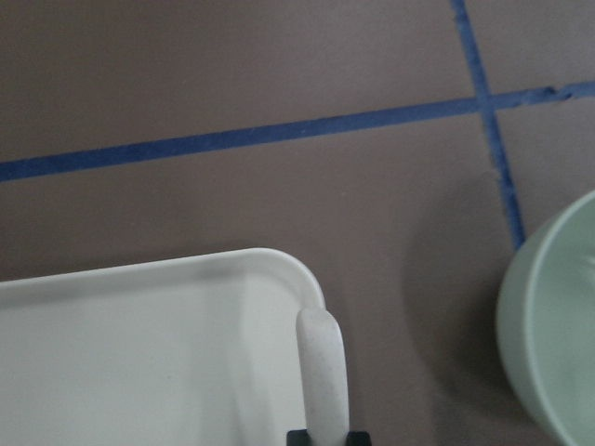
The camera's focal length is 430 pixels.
If I'm looking through this camera, how far away is the spot at [316, 151] in millimeters?
Answer:
241 millimeters
If I'm looking through this camera, how far away is the spot at [409, 410] in millimeters?
Answer:
223 millimeters
If I'm looking through this camera, how far away is the spot at [231, 55] in millimeters?
Answer:
243 millimeters
If I'm looking through this camera, how far away is the spot at [388, 148] in millimeters?
Answer:
247 millimeters
If I'm looking through this camera, how far away is the spot at [395, 242] in millimeters?
Answer:
238 millimeters
